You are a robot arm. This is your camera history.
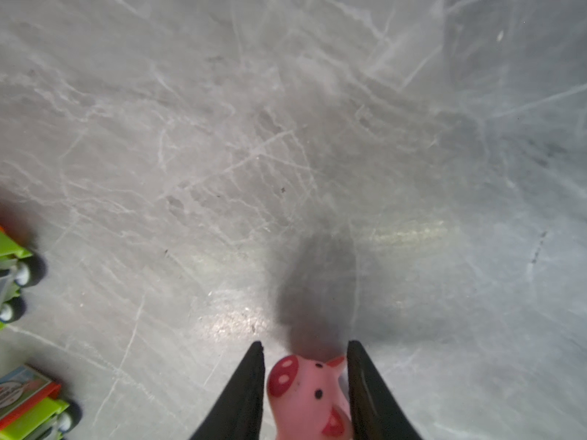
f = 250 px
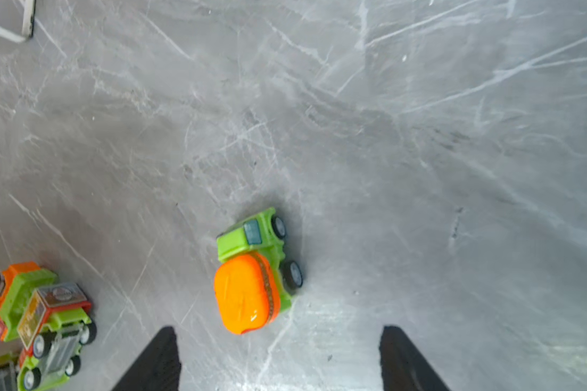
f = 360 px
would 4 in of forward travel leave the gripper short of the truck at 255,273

no

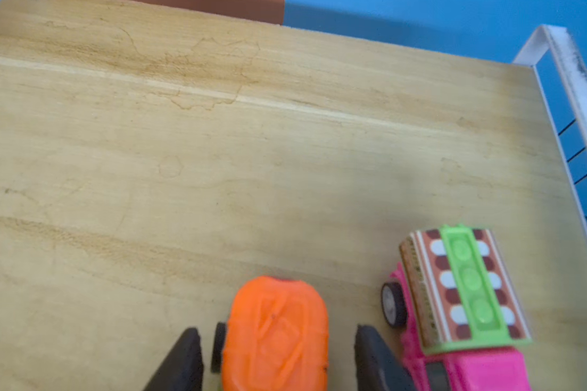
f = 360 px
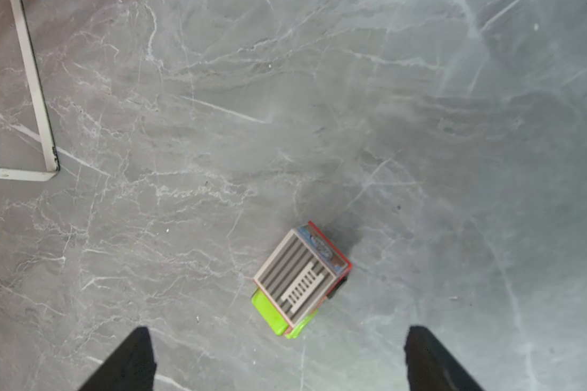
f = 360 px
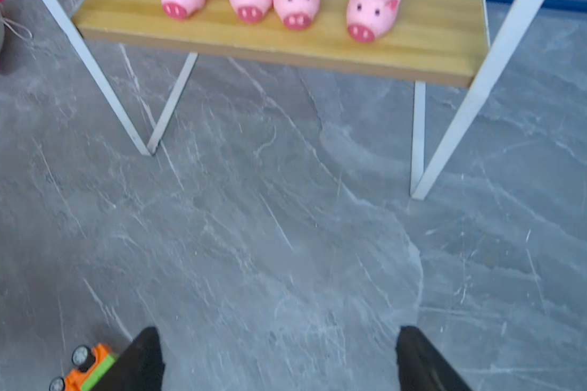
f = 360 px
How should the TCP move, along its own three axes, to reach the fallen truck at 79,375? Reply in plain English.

Approximately 5.9 in to the left, 6.9 in down and 4.0 in forward.

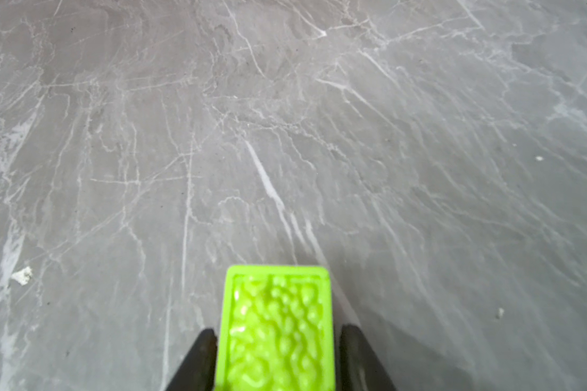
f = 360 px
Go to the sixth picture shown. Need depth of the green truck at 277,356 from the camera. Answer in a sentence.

The depth is 3.0 in.

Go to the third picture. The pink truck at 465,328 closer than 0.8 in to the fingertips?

no

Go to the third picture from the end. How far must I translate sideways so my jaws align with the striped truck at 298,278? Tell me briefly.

For the striped truck at 298,278: 0.3 in to the right.

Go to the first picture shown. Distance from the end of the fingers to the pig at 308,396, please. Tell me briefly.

0.5 in.

